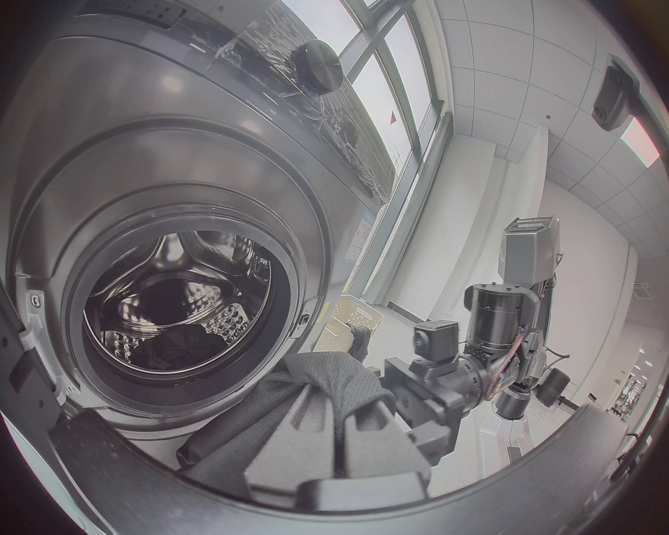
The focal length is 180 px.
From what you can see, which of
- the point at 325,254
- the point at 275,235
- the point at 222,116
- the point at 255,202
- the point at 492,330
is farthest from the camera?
the point at 325,254

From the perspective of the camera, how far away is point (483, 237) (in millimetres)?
1844

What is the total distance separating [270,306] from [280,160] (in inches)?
10.15

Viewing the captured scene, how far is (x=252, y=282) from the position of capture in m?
0.518

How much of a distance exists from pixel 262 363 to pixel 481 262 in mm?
2504

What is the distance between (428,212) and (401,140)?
99.7 cm

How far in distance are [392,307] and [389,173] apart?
219.5 centimetres

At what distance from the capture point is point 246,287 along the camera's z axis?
51.4 centimetres

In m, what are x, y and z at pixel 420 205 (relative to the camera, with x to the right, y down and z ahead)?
(1.061, -0.758, 2.033)

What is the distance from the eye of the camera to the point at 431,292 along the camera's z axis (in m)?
2.089

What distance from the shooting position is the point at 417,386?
0.401ft

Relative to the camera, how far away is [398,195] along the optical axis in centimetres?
180.9

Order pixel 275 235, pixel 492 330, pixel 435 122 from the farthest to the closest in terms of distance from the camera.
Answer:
pixel 435 122, pixel 275 235, pixel 492 330

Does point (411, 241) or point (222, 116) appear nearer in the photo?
point (222, 116)

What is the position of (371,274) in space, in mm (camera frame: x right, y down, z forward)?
(441, 82, 2098)

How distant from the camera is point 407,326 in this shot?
194.3 cm

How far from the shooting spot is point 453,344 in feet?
0.435

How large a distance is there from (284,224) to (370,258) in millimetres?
1859

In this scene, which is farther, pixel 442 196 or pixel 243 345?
pixel 442 196

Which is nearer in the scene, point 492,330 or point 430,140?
point 492,330

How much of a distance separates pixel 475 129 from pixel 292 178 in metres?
3.036

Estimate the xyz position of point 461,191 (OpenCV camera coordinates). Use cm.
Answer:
(164.4, -97.5, 193.4)

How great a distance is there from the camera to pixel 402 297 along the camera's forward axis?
7.361 feet
